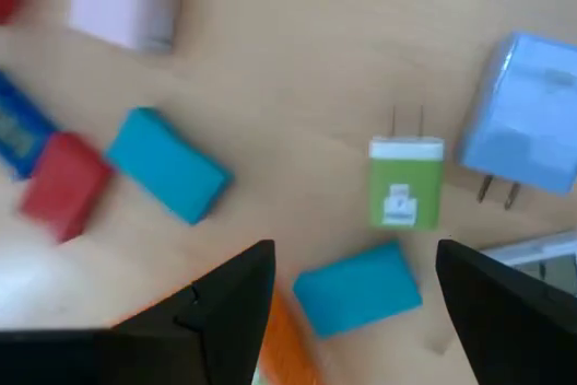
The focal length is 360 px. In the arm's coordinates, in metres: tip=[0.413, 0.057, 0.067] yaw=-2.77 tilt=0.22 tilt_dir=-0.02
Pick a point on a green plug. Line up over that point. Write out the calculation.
Green plug: at (404, 179)
Spot straight below the gripper: (375, 205)
Offset right in the image ≈ 0.013 m
Offset up in the image ≈ 0.013 m
Image right, in the arm's axes = (cos(yaw), sin(yaw)) = (cos(-2.77), sin(-2.77)) = (-0.932, -0.363)
Image up, in the arm's axes = (-sin(yaw), cos(yaw)) = (0.363, -0.932)
Move = offset right × image right + offset up × image up = 0.013 × (-0.932, -0.363) + 0.013 × (0.363, -0.932) = (-0.007, -0.017) m
Target = tip + move = (0.413, 0.057) + (-0.007, -0.017) = (0.406, 0.040) m
Distance to move = √((-0.007)² + (-0.017)²) = 0.018 m
Lined up before moving (within 0.02 m)? 0.018 < 0.02, so yes
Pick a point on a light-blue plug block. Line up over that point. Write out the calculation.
Light-blue plug block: at (542, 109)
Spot straight below the gripper: (375, 205)
Offset right in the image ≈ 0.065 m
Offset up in the image ≈ 0.042 m
Image right, in the arm's axes = (cos(yaw), sin(yaw)) = (cos(-2.77), sin(-2.77)) = (-0.932, -0.363)
Image up, in the arm's axes = (-sin(yaw), cos(yaw)) = (0.363, -0.932)
Move = offset right × image right + offset up × image up = 0.065 × (-0.932, -0.363) + 0.042 × (0.363, -0.932) = (-0.045, -0.063) m
Target = tip + move = (0.413, 0.057) + (-0.045, -0.063) = (0.368, -0.006) m
Distance to move = √((-0.045)² + (-0.063)²) = 0.077 m
Lined up before moving (within 0.02 m)? 0.077 ≥ 0.02, so no
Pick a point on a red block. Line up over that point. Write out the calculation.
Red block: at (62, 187)
Spot straight below the gripper: (375, 205)
Offset right in the image ≈ -0.182 m
Offset up in the image ≈ -0.005 m (as if seen from straight overhead; perspective puts the point's pixel above the landing spot)
Image right, in the arm's axes = (cos(yaw), sin(yaw)) = (cos(-2.77), sin(-2.77)) = (-0.932, -0.363)
Image up, in the arm's axes = (-sin(yaw), cos(yaw)) = (0.363, -0.932)
Move = offset right × image right + offset up × image up = -0.182 × (-0.932, -0.363) + (-0.005) × (0.363, -0.932) = (0.168, 0.071) m
Target = tip + move = (0.413, 0.057) + (0.168, 0.071) = (0.581, 0.128) m
Distance to move = √(0.168² + 0.071²) = 0.182 m
Lined up before moving (within 0.02 m)? 0.182 ≥ 0.02, so no
